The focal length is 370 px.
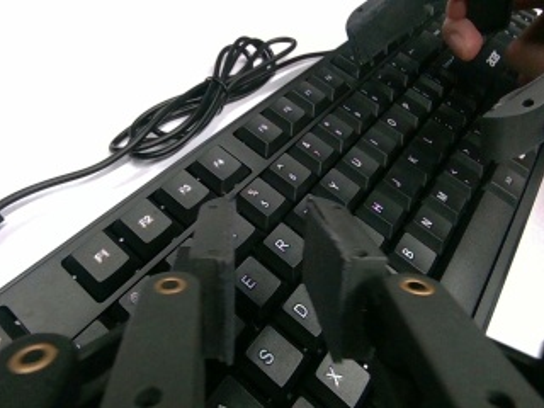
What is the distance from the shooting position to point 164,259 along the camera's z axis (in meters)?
0.12

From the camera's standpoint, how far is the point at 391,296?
67 mm

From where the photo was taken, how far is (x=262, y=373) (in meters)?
0.11

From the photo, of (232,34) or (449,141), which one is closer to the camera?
(449,141)

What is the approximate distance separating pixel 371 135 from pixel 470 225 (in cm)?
5.7

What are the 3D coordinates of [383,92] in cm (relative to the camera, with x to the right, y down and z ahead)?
(5.8, -5.9, 20.0)

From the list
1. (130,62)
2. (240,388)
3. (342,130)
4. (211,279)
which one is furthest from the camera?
(130,62)

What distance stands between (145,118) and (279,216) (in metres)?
0.09

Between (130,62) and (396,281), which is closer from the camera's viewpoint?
(396,281)

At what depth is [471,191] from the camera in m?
0.17

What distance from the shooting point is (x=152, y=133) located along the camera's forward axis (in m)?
0.17

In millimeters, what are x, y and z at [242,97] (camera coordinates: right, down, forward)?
(-17, -59, 204)

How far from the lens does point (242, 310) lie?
11.9 cm

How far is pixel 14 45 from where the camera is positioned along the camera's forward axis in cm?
18.8

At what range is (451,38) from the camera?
0.617 ft

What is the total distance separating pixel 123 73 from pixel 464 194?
18.1cm

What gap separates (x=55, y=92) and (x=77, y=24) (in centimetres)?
6.3

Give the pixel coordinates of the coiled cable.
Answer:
(209, 94)
